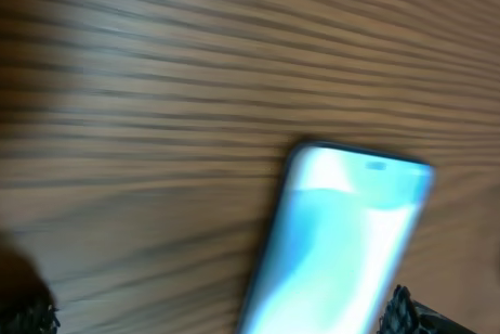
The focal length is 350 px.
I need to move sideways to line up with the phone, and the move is 4.9 cm to the right.
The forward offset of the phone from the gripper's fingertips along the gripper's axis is 4.5 cm.
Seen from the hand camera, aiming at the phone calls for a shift up.
